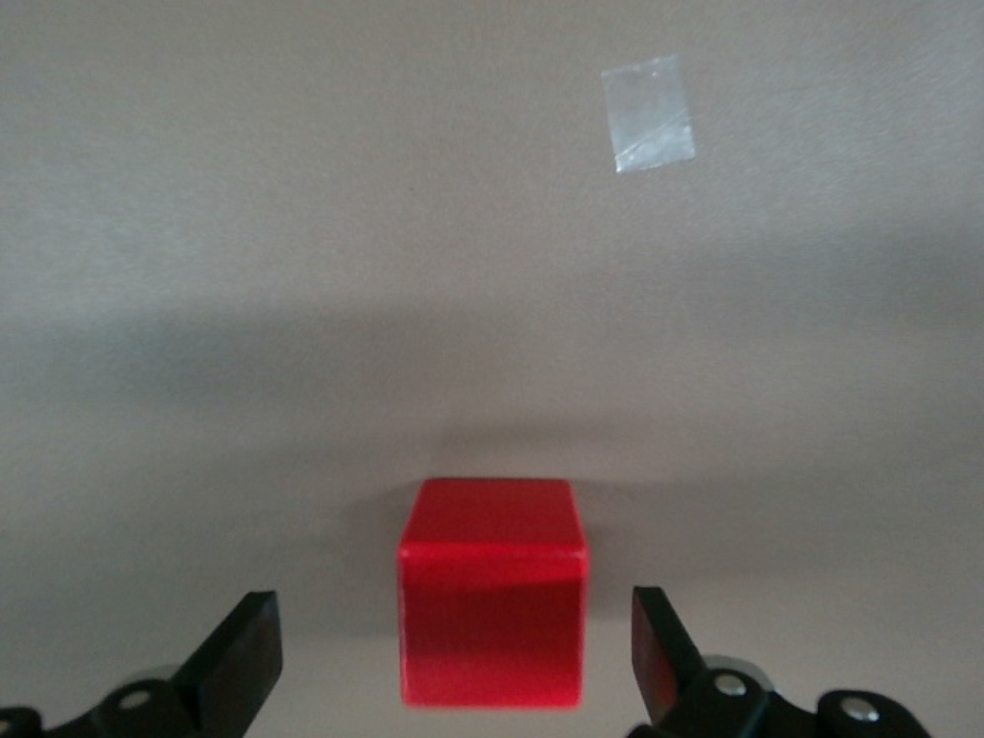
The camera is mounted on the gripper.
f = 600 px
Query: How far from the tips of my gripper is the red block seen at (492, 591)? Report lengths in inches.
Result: 0.6 inches
